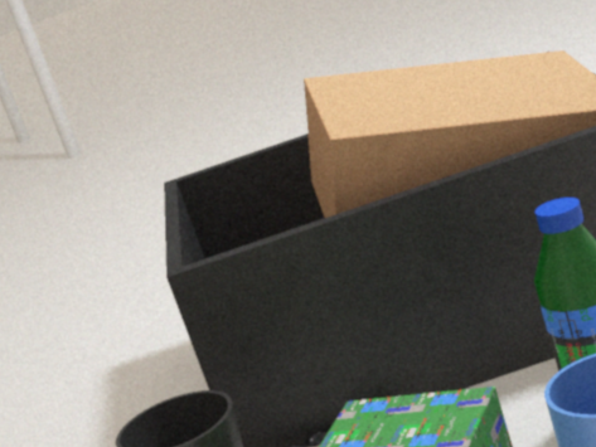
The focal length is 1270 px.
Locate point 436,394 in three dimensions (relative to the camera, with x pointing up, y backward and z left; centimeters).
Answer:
(-11.7, -86.1, -9.5)

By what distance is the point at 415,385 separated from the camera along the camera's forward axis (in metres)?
1.01

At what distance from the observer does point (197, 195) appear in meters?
1.24

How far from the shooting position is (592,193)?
38.55 inches

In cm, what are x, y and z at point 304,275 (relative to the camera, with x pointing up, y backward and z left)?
(-4.0, -97.2, -0.5)

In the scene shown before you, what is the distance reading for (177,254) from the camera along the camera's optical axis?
1.01 metres

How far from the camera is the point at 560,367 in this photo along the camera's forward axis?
2.908 ft

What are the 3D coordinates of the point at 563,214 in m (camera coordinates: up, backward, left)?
(0.006, -0.845, -0.177)

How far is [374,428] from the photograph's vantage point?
84.3cm

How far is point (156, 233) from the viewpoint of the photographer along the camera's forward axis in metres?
1.73

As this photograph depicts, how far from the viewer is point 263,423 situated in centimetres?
100.3

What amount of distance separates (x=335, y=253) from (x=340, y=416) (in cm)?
14.6

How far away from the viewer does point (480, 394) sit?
0.84 m
